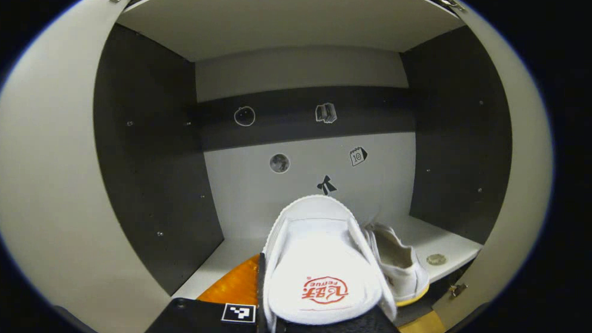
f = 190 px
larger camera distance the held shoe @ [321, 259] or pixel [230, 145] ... Pixel [230, 145]
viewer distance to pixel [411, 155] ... 405 mm
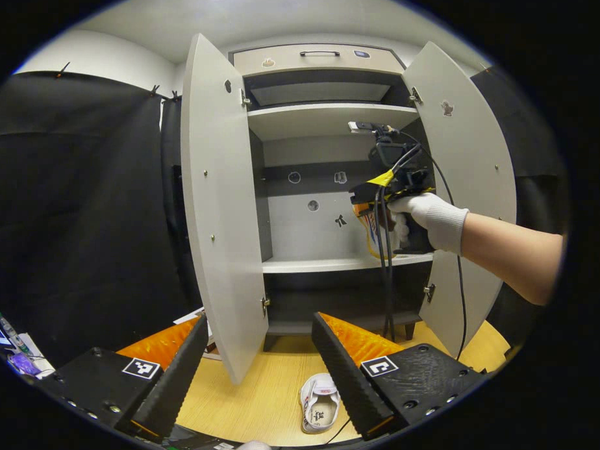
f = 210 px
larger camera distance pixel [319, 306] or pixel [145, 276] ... Pixel [145, 276]
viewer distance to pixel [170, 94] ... 807 mm
